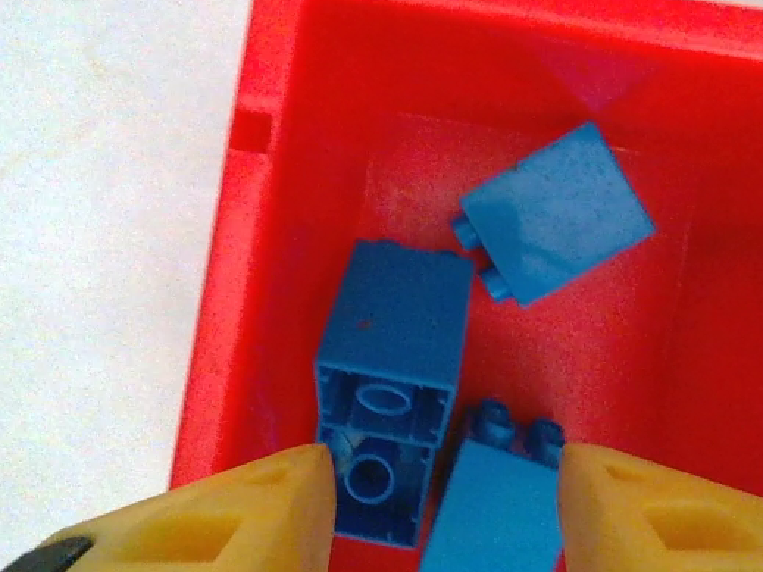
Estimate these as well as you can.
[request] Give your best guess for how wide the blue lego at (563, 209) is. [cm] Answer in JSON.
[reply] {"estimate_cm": 3.8}
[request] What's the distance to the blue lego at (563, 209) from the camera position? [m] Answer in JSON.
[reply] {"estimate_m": 0.139}
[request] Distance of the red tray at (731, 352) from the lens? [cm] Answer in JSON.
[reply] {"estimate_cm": 13.3}
